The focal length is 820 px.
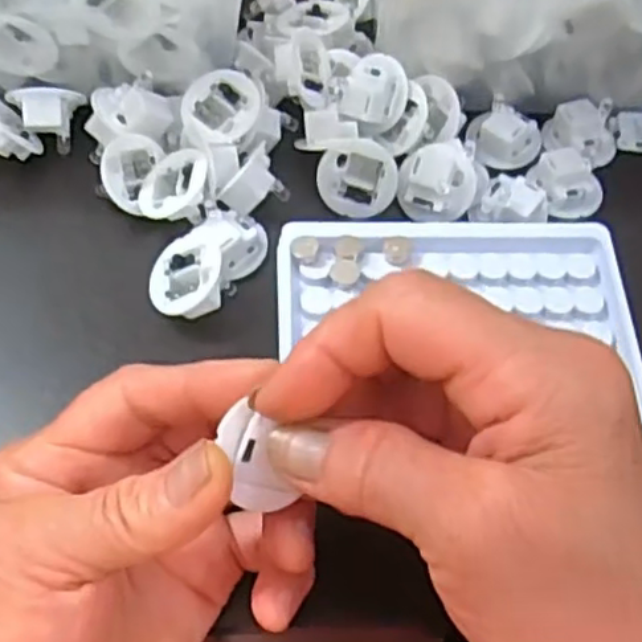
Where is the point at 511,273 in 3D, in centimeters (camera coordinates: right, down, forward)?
(7.4, -1.9, 32.1)

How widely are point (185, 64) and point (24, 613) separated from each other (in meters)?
0.228

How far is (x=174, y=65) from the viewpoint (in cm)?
34.2

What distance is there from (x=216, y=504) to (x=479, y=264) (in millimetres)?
161

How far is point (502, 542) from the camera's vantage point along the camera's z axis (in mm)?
167

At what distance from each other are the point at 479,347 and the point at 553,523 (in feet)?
0.131

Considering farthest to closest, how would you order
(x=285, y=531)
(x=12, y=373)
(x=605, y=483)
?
(x=12, y=373)
(x=285, y=531)
(x=605, y=483)

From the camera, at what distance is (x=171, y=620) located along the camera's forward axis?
24.0 centimetres

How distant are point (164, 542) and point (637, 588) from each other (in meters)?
0.112

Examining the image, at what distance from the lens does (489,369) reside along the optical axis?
0.179 meters

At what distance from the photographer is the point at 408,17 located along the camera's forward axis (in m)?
0.349

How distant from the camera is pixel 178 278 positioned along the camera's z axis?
31.4cm

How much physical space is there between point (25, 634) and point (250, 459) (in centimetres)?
7.1

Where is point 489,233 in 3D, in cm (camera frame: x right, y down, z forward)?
(6.7, -3.5, 32.8)

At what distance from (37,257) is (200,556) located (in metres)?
0.150

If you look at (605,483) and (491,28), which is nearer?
(605,483)

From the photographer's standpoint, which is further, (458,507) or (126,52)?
(126,52)

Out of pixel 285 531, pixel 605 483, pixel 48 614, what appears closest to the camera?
pixel 605 483

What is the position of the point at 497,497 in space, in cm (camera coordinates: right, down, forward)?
(3.6, 3.6, 17.0)

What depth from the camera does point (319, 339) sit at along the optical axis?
0.203m

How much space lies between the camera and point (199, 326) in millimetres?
316

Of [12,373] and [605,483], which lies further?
[12,373]

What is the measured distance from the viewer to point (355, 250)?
0.316 metres
